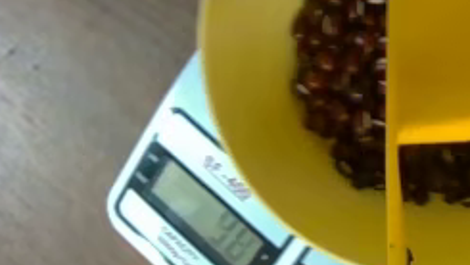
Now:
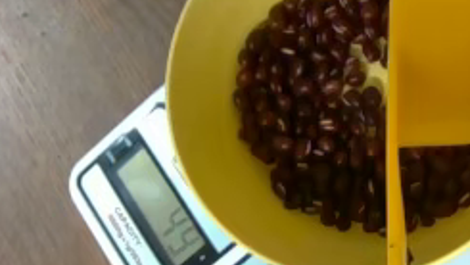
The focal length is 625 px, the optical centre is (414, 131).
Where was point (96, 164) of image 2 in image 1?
[129, 187]
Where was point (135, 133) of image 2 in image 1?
[157, 146]
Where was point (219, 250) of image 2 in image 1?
[279, 246]
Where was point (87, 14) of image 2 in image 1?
[72, 34]
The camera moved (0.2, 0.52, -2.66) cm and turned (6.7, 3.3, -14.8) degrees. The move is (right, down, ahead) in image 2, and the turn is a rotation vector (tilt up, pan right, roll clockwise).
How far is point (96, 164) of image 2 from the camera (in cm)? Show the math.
Same point in image 1: (129, 187)
Lens distortion: small
Corrected for the turn = (129, 187) rotated by (-6.7, -3.3, 14.8) degrees = (67, 181)
Shift in x = 67 - 96 = -29 px
Pixels from centre = 67 - 414 = -347 px
Depth = (focal length * move right - pixels from centre * move ahead) / shift = (625 * 0.2 - (-347) * (-2.66)) / (-29) = (125 - 923.02) / (-29) = -798.02 / (-29) = 27.5 cm
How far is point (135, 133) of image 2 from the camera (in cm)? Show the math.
Same point in image 1: (157, 146)
Lens distortion: small
Corrected for the turn = (157, 146) rotated by (-6.7, -3.3, 14.8) degrees = (109, 147)
Shift in x = 109 - 135 = -26 px
Pixels from centre = 109 - 414 = -305 px
Depth = (focal length * move right - pixels from centre * move ahead) / shift = (625 * 0.2 - (-305) * (-2.66)) / (-26) = (125 - 811.3) / (-26) = -686.3 / (-26) = 26.4 cm
